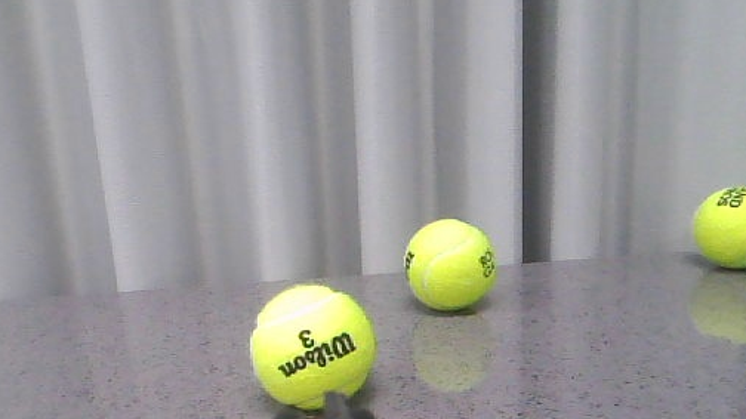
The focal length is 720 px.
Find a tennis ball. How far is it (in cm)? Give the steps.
Location: (313, 344)
Opposite edges: (255, 328), (370, 367)
Size in pixels = √((370 − 255)² + (367 − 328)²) = 121 px
True size ≈ 6.5 cm
Distance from the camera = focal length × true size ÷ size in pixels = 720 × 6.5 ÷ 121 = 38.7 cm
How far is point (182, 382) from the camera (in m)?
0.456
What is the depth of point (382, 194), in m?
0.654
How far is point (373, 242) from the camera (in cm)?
67.1
